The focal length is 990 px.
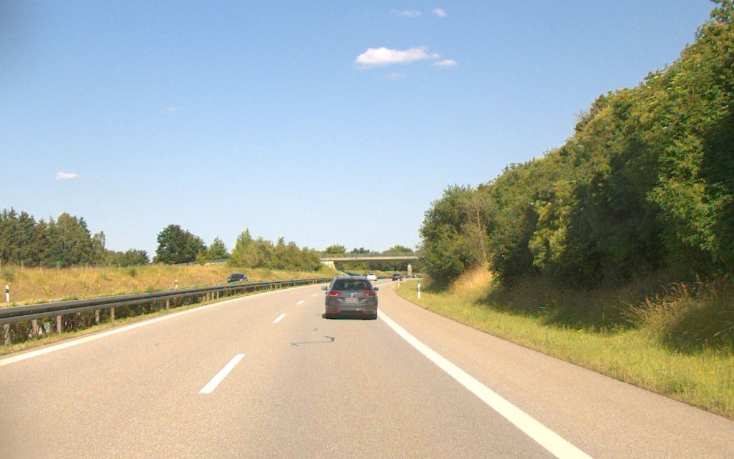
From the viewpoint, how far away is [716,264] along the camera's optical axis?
24.4m

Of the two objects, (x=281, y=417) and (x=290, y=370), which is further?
(x=290, y=370)

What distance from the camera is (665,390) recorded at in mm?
13476

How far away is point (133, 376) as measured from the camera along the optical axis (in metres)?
13.9

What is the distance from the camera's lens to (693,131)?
2453 cm

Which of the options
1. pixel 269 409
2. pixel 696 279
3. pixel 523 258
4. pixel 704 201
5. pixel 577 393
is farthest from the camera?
pixel 523 258

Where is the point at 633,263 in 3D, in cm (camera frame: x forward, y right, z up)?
(3243, 867, -107)

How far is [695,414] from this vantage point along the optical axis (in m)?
11.2

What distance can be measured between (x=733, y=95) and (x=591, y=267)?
43.1 feet

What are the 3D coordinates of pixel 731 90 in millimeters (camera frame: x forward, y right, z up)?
(24631, 8895, 3226)

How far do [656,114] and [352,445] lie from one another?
17.6 m

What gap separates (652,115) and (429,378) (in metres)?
12.3

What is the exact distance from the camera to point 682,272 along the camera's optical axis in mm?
24999

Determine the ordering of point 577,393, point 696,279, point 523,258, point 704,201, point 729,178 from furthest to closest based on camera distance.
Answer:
point 523,258, point 696,279, point 704,201, point 729,178, point 577,393

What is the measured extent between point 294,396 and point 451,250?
63.4 m

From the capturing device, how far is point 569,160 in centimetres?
4023

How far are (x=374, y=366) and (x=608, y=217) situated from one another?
60.0ft

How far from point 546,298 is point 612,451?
103 feet

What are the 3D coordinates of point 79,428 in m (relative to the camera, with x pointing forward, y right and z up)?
(9.26, -2.74, -1.80)

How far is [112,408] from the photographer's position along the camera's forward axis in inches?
419

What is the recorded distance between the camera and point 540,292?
140ft

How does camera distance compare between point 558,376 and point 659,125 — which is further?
point 659,125

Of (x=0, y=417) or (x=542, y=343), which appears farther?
(x=542, y=343)
